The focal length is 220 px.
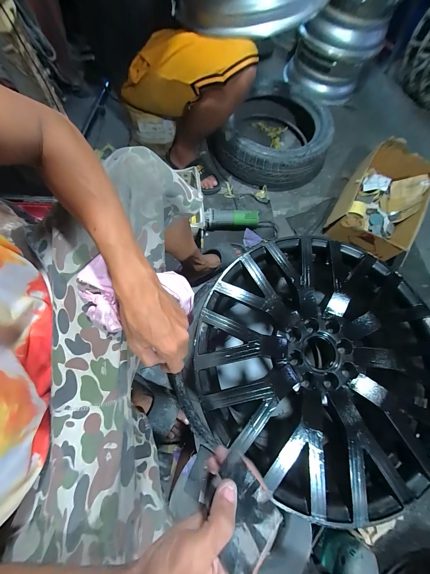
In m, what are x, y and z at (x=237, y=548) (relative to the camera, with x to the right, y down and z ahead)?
(0.018, 0.214, 0.185)

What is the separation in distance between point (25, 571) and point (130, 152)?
1.627 ft

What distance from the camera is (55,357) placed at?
0.960ft

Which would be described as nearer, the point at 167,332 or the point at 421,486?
the point at 167,332

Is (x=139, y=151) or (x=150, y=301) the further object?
(x=139, y=151)

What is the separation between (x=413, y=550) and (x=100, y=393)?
926mm

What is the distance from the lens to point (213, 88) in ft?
1.903

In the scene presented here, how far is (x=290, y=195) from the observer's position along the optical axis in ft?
3.155

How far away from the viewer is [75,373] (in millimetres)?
295

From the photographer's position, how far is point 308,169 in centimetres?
87.5

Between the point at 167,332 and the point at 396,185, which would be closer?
the point at 167,332

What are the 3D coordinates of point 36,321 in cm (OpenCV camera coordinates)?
(-25.9, 4.9, 31.5)

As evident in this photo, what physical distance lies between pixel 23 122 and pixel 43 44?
95.7 cm

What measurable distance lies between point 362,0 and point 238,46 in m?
0.786

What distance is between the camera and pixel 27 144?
227 mm

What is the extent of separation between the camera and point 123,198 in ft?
1.021

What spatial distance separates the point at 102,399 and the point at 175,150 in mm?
1011

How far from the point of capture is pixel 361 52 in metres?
0.946

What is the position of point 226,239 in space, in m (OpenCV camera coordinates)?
(0.045, -0.191, 0.836)

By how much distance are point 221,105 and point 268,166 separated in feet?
0.970

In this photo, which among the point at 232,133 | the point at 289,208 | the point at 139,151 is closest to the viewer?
the point at 139,151

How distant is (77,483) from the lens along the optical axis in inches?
10.38

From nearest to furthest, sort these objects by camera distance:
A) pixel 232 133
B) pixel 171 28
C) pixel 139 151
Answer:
pixel 139 151, pixel 171 28, pixel 232 133
